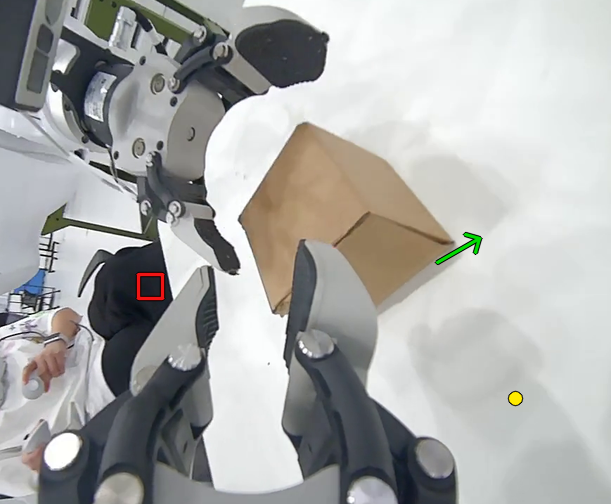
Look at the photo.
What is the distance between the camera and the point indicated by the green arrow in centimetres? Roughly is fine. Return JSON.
{"value_cm": 20}
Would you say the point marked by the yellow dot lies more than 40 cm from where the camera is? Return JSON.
{"value": false}
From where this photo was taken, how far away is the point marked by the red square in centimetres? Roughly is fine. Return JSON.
{"value_cm": 65}
